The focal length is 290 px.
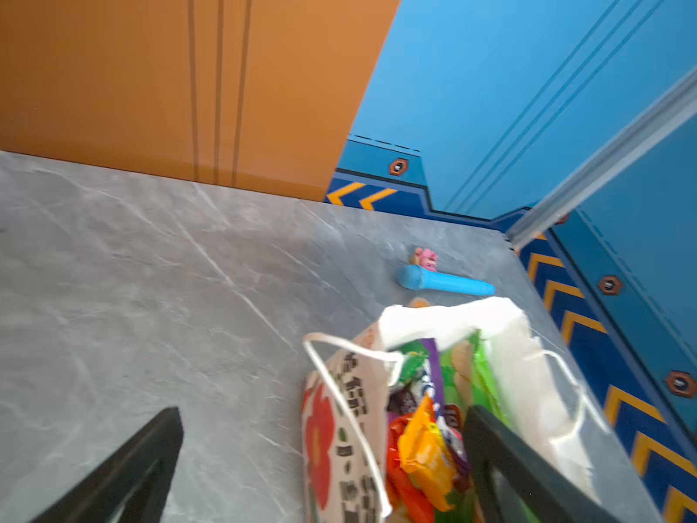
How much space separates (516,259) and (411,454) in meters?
0.69

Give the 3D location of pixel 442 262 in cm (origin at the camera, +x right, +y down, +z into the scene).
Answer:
(21.3, 0.1, 70.0)

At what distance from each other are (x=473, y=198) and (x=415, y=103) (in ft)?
1.05

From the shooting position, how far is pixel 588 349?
73.0 cm

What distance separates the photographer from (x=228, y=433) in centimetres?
36.4

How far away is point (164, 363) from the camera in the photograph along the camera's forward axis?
0.38 m

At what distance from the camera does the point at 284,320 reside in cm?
47.4

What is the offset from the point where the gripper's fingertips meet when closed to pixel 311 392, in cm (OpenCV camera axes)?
(-4.1, 10.6, 27.9)

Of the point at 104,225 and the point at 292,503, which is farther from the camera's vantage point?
the point at 104,225

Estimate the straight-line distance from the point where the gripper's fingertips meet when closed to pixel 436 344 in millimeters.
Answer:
234

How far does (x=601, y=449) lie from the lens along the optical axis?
577mm

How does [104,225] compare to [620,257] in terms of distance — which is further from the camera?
[620,257]

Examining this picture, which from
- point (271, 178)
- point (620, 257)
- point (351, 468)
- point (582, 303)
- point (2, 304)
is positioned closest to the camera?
point (351, 468)

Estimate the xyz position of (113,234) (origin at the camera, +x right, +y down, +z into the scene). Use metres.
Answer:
(-0.379, -0.041, 0.440)

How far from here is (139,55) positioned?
1.303ft

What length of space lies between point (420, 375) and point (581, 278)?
664 millimetres

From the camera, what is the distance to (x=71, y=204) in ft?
1.44

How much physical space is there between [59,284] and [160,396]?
0.686 feet

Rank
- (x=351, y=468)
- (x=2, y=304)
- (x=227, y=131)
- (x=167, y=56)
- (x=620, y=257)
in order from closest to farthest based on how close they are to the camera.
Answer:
(x=351, y=468) → (x=2, y=304) → (x=167, y=56) → (x=227, y=131) → (x=620, y=257)

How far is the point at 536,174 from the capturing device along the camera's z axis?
2.419 ft

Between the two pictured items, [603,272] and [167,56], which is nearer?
[167,56]

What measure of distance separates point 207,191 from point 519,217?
32.17 inches

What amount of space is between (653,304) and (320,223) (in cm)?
68.3

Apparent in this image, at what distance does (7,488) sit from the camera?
0.875ft

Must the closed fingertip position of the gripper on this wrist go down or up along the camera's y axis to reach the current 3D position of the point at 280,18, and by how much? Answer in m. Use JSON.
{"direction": "up", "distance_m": 0.370}

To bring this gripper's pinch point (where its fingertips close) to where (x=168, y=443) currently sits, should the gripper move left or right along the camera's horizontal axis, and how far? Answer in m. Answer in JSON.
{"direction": "left", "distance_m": 0.044}

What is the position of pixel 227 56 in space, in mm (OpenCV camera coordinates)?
(-184, -289, 422)
